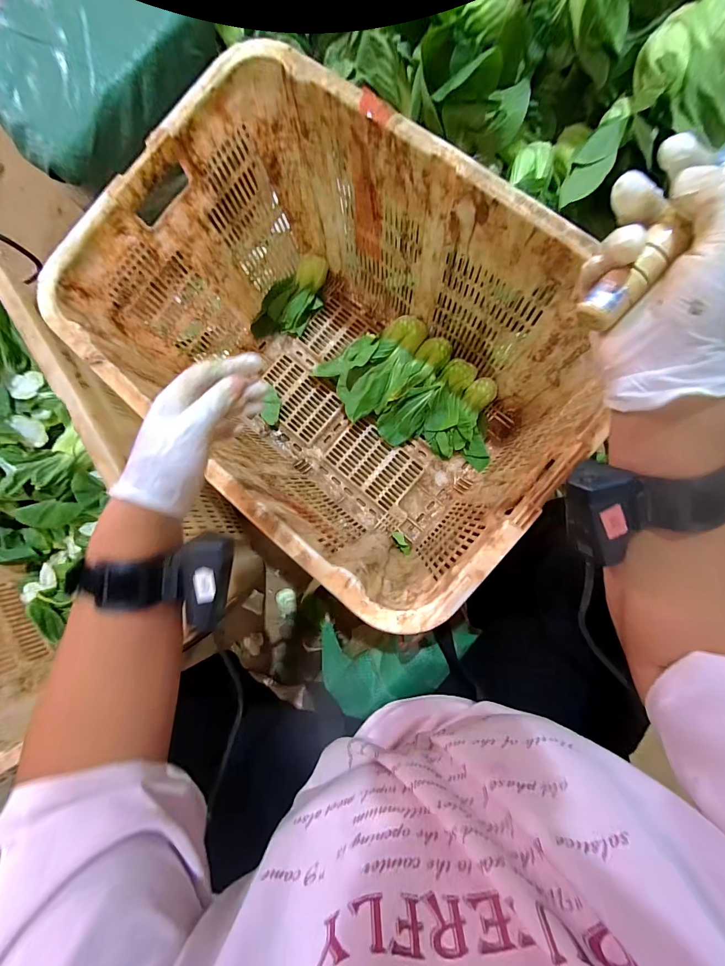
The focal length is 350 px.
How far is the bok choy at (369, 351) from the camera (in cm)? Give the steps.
Endpoints: (320, 380), (423, 323)
Real size ≈ 24.6 cm
Size in the image = √((423 - 320)² + (380 - 323)²) = 118 px
Distance from the camera = focal length · real size / size in the image = 350 · 24.6 / 118 = 73.0 cm
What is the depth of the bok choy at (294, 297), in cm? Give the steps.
Endpoints: (321, 257), (263, 340)
Real size ≈ 22.4 cm
Size in the image = √((321 - 263)² + (340 - 257)²) = 101 px
Distance from the camera = focal length · real size / size in the image = 350 · 22.4 / 101 = 77.6 cm
